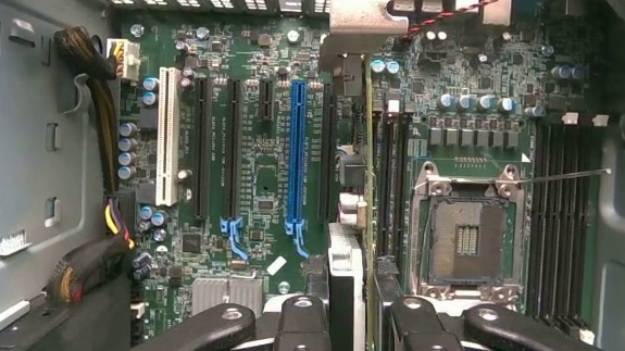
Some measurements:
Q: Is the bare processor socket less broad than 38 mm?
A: no
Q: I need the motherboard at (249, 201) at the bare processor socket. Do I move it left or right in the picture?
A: right
